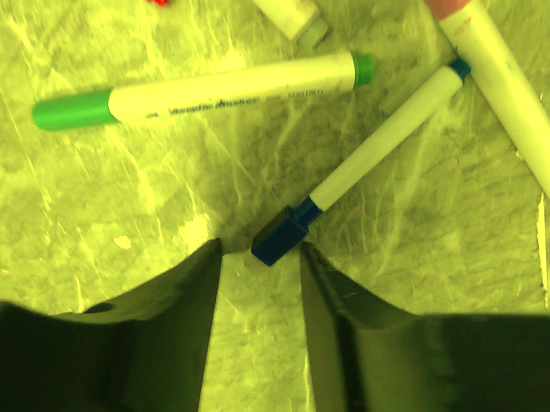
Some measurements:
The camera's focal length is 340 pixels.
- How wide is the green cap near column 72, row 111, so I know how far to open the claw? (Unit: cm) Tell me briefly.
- The green cap near column 72, row 111: about 1.2 centimetres.
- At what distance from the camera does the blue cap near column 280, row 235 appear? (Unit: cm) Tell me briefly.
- About 13.6 centimetres.
